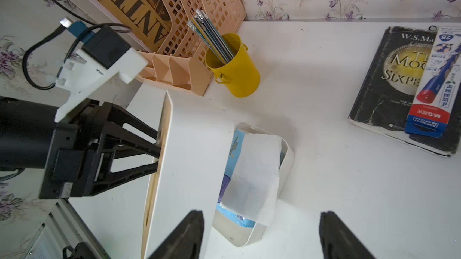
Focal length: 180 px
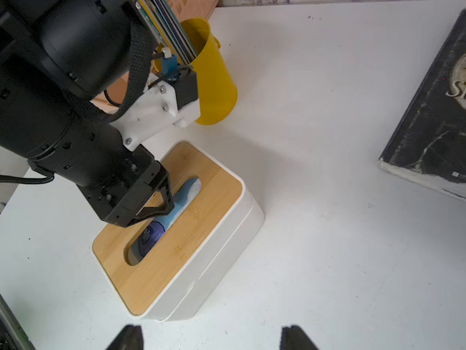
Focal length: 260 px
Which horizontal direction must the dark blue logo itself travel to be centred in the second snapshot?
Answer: right
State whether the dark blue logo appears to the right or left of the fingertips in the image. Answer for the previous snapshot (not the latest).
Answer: right
